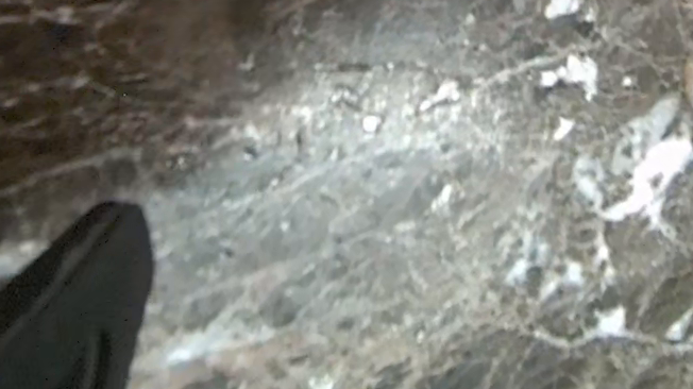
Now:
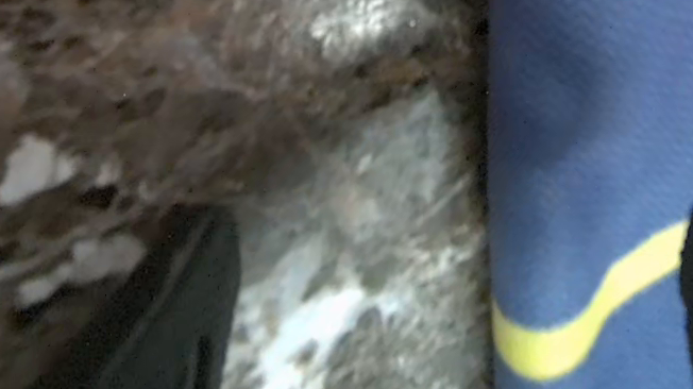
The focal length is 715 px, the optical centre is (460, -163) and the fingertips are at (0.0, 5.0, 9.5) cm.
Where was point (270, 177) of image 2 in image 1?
[660, 44]
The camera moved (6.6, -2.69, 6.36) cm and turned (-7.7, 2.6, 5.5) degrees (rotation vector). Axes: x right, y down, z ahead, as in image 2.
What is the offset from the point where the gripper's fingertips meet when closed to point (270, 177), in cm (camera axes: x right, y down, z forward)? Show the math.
In image 1: (660, 44)
Lens distortion: small
Corrected for the turn = (660, 44) rotated by (7.7, -2.6, -5.5) degrees = (634, -76)
Parallax in x = 634 - 270 = 364 px
Pixels from centre = 634 - 460 = 174 px
Depth = (focal length * move right - pixels from centre * move ahead) / parallax = (715 * 6.6 - 174 * 6.36) / 364 = (4719 - 1106.64) / 364 = 3612.36 / 364 = 9.9 cm
Right of the camera ~ -2.6 cm
Down from the camera ~ 4.4 cm
Offset = (right, down, depth) - fingertips = (-2.6, 4.4, 9.9) - (0.0, 5.0, 9.5) = (-2.6, -0.6, 0.4) cm
Is that point where the fingertips would close? maybe
